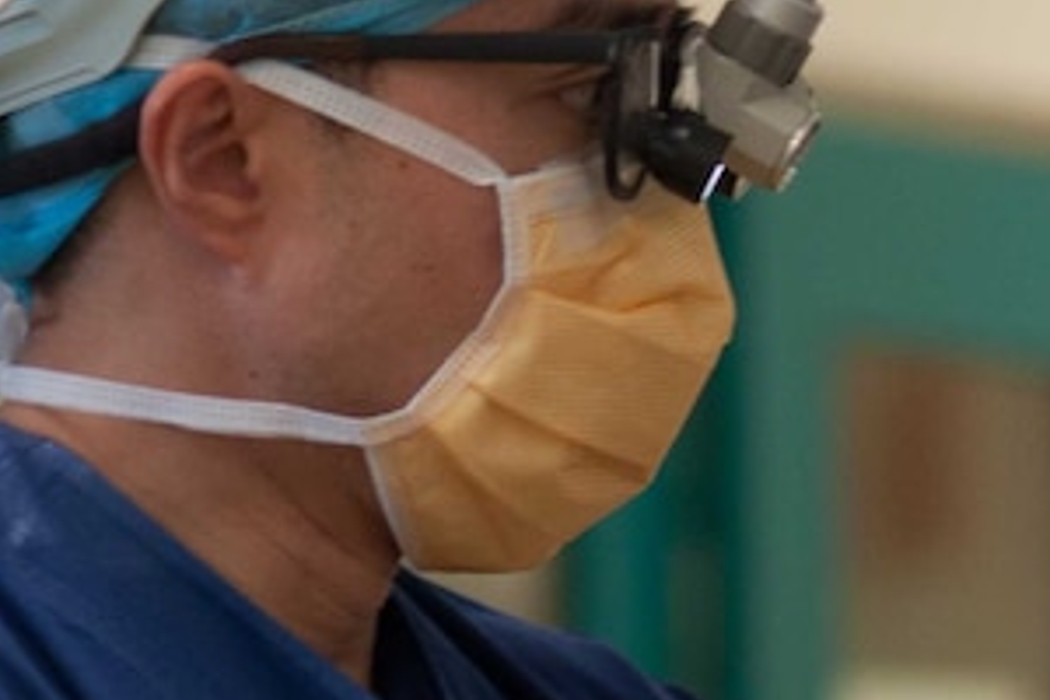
How far does the yellow surgical mask at x=516, y=372 sit from the eyeglass frame at x=624, y=89? Straight line: 0.09m.
Using depth, how far is pixel x=390, y=348 from pixel x=449, y=232? My estimate is 0.04m.
Can you measure pixel x=610, y=162 to pixel x=124, y=533? Roughly 0.17m.
distance from camera to pixel x=449, y=232? Estimated at 1.48m.
Give the depth of the yellow surgical mask relative to the camera. The yellow surgical mask sits about 1.48m away.
How far back from the lens is the eyeglass frame? Its depth is about 1.49m.
Depth reading at pixel x=390, y=348? Looks like 1.48m.
